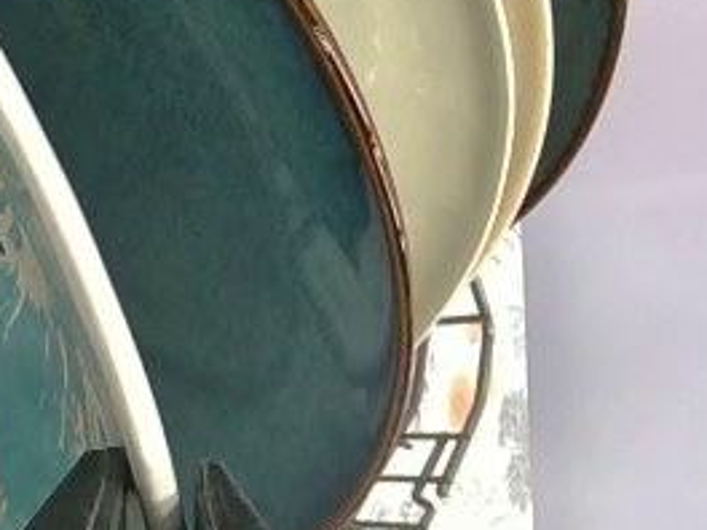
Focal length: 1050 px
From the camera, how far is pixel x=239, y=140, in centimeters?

Somewhere near 19.6cm.

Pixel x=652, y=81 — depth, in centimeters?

It's 80.6cm away.

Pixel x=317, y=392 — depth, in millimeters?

I'd estimate 212mm.

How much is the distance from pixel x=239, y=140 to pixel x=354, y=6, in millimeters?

Estimated: 81mm.

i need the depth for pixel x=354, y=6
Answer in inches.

I'd say 10.4in.

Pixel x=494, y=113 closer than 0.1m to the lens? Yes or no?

no

